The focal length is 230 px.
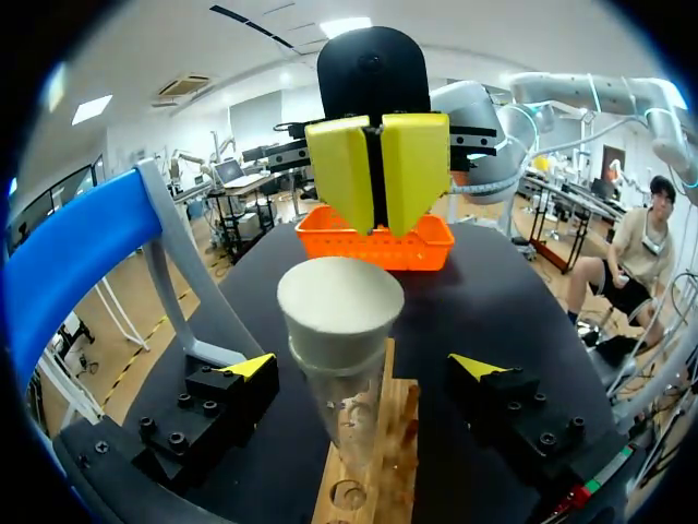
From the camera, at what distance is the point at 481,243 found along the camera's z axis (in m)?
0.524

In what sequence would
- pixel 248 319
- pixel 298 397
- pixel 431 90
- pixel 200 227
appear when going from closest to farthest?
pixel 298 397, pixel 248 319, pixel 200 227, pixel 431 90

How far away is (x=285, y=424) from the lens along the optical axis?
20.3cm

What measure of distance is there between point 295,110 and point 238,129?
5.439ft

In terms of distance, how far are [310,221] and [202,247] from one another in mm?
2849

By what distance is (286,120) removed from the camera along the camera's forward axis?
439.5cm

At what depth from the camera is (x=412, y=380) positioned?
231 mm

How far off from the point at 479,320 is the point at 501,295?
0.089 meters

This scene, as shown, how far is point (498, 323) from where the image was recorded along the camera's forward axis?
305mm

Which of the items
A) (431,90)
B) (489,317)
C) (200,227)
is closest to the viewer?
(489,317)

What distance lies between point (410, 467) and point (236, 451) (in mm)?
180

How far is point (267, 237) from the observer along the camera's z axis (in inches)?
24.33

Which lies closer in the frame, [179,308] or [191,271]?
[191,271]

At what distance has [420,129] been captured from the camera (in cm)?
6.8

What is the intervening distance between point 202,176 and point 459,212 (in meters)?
3.840

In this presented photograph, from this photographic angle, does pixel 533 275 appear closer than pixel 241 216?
Yes

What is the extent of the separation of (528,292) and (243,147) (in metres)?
6.465

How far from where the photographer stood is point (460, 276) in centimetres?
41.3

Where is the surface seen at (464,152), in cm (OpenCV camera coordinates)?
(5.9, -6.8, 10.9)

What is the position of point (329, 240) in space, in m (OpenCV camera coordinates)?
(-0.054, -0.057, 0.410)

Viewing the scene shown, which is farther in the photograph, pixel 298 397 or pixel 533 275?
pixel 533 275

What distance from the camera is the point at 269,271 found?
0.464m

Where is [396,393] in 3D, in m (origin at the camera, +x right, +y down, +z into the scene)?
(0.038, 0.128, 0.220)
